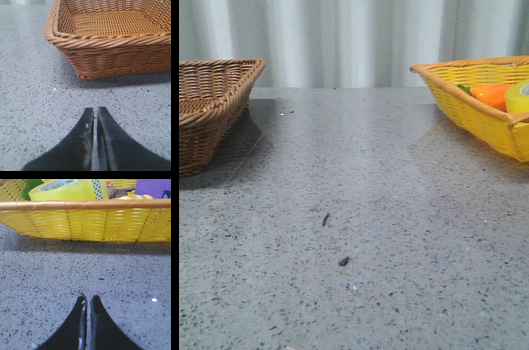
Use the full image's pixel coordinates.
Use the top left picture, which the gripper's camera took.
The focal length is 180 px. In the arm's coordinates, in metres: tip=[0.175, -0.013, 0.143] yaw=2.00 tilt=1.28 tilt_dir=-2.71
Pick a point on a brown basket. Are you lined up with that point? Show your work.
Brown basket: at (129, 53)
Spot straight below the gripper: (92, 158)
Gap right in the picture ≈ 0.037 m
Gap up in the picture ≈ 0.090 m
Picture right, in the arm's axes = (cos(yaw), sin(yaw)) = (cos(2.00), sin(2.00)) = (-0.416, 0.909)
Picture up, in the arm's axes = (-sin(yaw), cos(yaw)) = (-0.909, -0.416)
Move = gap right × picture right + gap up × picture up = 0.037 × (-0.416, 0.909) + 0.090 × (-0.909, -0.416) = (-0.097, -0.004) m
New position = tip + move = (0.175, -0.013) + (-0.097, -0.004) = (0.078, -0.017) m
Length of the move = √((-0.097)² + (-0.004)²) = 0.097 m
Lined up (within 0.02 m)? 0.097 ≥ 0.02, so no
